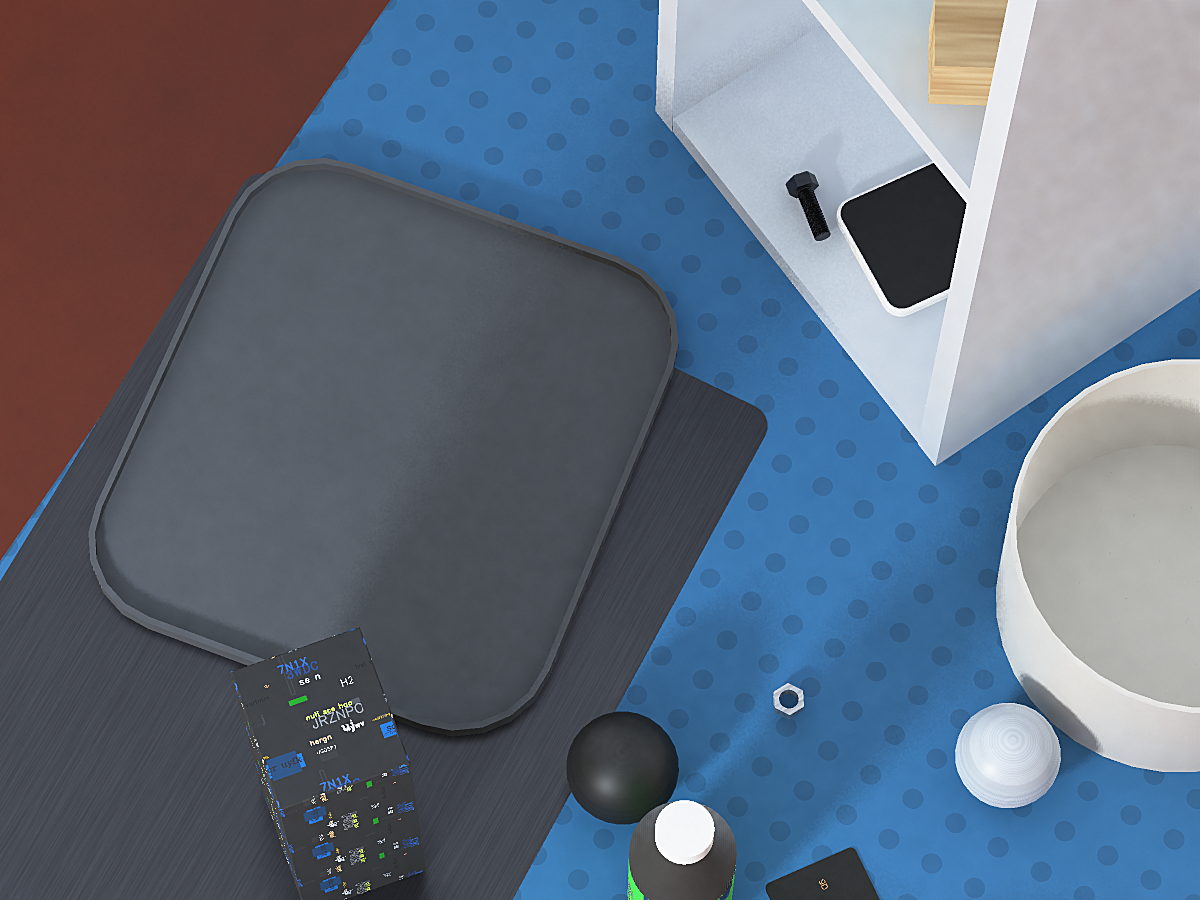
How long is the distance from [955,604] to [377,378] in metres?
0.35

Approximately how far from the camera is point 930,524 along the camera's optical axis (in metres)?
2.27

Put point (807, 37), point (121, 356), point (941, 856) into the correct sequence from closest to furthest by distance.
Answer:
point (941, 856) → point (807, 37) → point (121, 356)

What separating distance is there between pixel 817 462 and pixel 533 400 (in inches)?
6.46

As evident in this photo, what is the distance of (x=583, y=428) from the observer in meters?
2.29

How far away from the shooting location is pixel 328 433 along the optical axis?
7.506 feet

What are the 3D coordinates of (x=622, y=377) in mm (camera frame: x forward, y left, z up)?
(2301, -13, 41)

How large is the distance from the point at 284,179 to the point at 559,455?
0.767ft

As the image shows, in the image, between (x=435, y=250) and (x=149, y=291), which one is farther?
(x=149, y=291)

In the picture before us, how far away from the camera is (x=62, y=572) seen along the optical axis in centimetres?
226.0

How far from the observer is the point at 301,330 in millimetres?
2311

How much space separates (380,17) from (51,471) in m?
0.73

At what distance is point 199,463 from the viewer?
7.483ft

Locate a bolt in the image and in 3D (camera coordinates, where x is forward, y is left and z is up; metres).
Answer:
(809, 202), at (2.313, -0.119, 0.141)

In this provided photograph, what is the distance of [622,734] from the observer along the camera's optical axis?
216.4cm

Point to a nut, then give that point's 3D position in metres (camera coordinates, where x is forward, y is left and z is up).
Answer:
(790, 691), at (2.230, -0.105, -0.133)

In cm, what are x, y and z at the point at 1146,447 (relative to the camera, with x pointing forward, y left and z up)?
(228.5, -30.7, 0.1)

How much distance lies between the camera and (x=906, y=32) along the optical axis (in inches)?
79.06

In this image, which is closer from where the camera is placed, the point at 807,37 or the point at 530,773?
the point at 530,773
